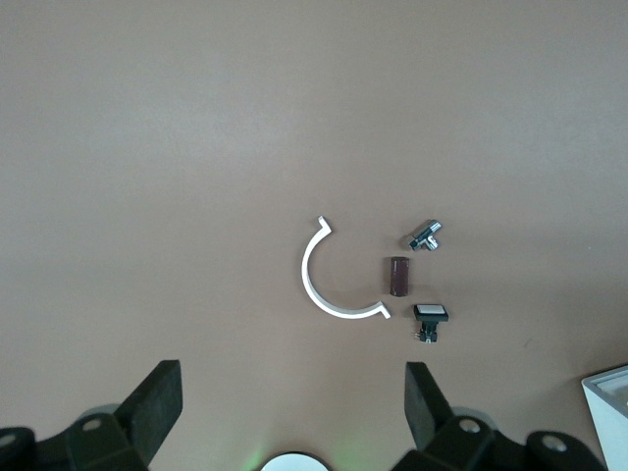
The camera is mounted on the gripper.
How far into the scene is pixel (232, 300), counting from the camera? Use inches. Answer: Approximately 25.9 inches.
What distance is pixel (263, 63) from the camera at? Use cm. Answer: Estimated at 58.7 centimeters.
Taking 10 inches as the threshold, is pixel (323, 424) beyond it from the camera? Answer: Yep
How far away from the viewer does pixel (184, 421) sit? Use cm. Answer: It's about 70.4 centimeters away.
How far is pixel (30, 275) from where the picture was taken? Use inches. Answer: The depth is 26.4 inches.
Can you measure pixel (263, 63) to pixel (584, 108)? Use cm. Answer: Roughly 49.5 centimeters.
